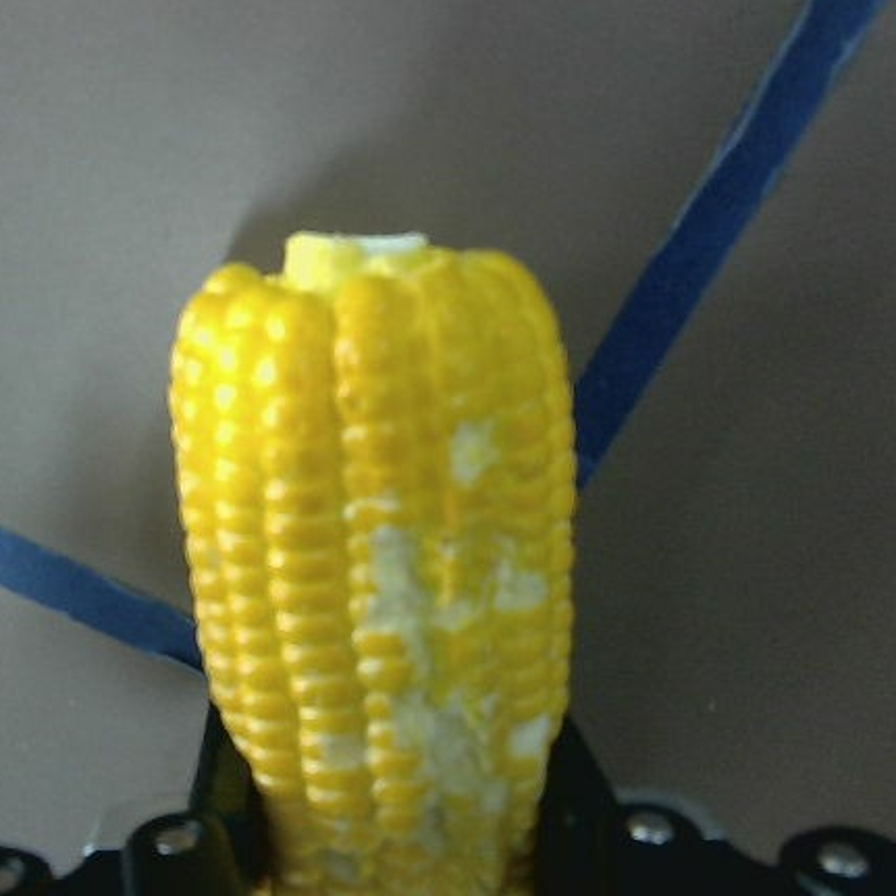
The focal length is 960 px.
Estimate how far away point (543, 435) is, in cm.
10.9
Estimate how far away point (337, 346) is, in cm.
10.3
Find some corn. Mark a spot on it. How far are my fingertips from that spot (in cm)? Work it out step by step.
Where the fingertips would meet: pixel (381, 746), depth: about 16.0 cm
Corn: pixel (373, 427), depth: about 10.3 cm
Forward = object depth - fingertip depth = 10.3 - 16.0 = -5.7 cm
Right of the fingertips: about -0.5 cm
Down from the fingertips: about -5.5 cm
Total distance = sqrt(forward^2 + right^2 + down^2) = sqrt((-5.7)^2 + (-0.5)^2 + (-5.5)^2) = 7.9 cm
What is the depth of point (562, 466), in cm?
11.3
